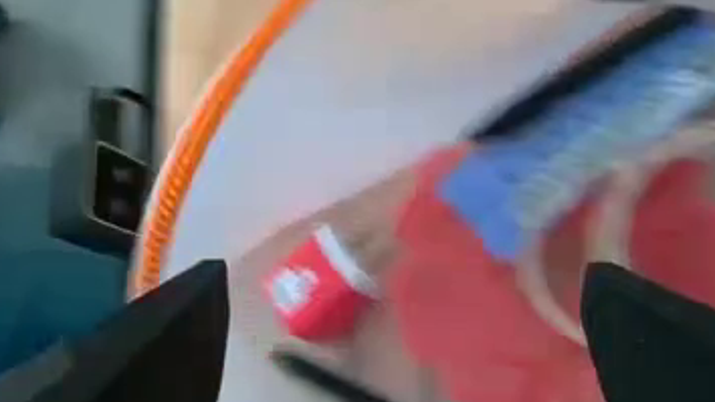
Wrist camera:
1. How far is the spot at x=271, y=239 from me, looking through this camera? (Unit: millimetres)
300
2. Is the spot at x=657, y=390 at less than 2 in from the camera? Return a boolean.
false
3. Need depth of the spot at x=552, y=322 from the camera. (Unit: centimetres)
23.4
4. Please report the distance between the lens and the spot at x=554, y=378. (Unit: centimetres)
23.1
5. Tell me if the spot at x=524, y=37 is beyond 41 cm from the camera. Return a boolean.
false
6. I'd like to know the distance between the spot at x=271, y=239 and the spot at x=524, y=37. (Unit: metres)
0.143
